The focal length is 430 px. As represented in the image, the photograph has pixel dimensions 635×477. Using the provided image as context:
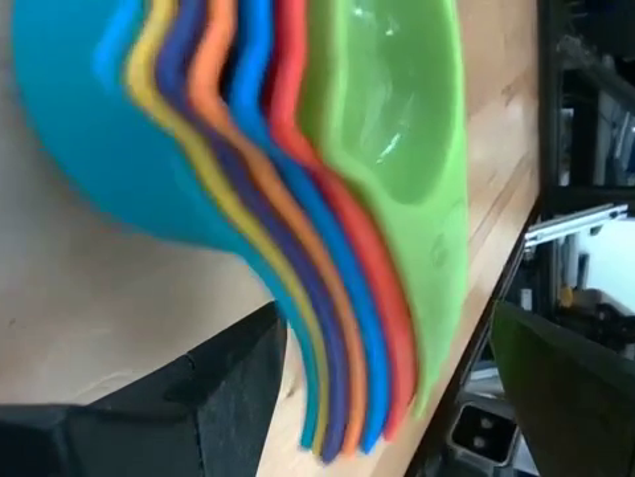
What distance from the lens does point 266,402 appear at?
89mm

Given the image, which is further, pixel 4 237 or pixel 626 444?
pixel 4 237

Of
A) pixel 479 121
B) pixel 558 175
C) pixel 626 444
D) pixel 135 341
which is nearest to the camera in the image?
pixel 626 444

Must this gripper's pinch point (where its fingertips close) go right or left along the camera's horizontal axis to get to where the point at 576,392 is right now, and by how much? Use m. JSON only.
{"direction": "right", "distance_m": 0.026}

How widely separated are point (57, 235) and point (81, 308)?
0.063ft

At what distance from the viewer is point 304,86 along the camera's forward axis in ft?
0.236

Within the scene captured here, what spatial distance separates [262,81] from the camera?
2.79 inches

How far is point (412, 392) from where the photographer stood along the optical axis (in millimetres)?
98

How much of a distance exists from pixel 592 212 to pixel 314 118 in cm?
63.4

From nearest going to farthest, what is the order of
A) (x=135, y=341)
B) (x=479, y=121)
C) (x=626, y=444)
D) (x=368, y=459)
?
(x=626, y=444) < (x=135, y=341) < (x=368, y=459) < (x=479, y=121)

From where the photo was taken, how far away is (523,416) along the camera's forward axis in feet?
0.285

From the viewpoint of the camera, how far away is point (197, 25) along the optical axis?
70mm

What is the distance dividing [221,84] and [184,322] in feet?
0.286

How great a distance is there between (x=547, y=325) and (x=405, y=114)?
0.057 metres

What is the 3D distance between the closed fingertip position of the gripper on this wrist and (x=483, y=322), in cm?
34.9

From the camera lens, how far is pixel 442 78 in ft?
0.336

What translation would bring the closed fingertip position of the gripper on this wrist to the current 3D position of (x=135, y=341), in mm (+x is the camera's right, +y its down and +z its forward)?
(-69, 9, 15)

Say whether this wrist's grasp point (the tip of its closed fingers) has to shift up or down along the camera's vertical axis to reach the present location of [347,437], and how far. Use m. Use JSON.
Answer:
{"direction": "down", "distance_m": 0.027}

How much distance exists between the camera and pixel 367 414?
0.097m

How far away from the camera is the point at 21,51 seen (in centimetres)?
9.1

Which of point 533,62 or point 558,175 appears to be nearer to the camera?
point 533,62

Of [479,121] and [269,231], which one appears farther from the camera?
[479,121]

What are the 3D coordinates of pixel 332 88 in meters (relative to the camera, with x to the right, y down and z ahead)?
(0.003, -0.025, 0.072)

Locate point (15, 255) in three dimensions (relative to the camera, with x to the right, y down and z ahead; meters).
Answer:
(-0.066, 0.004, 0.098)

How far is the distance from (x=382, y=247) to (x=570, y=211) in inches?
25.08

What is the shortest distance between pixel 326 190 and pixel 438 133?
0.042 metres

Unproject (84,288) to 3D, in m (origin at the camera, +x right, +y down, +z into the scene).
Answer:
(-0.058, 0.012, 0.111)
